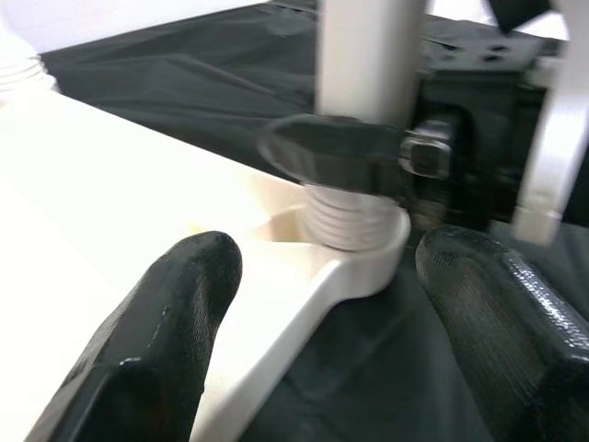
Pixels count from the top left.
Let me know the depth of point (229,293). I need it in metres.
0.093 metres
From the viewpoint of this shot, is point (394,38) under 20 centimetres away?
yes
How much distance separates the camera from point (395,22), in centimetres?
11.9 centimetres
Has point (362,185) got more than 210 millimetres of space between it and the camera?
no
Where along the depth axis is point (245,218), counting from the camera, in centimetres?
21.0 centimetres
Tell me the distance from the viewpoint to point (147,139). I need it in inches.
9.8 inches
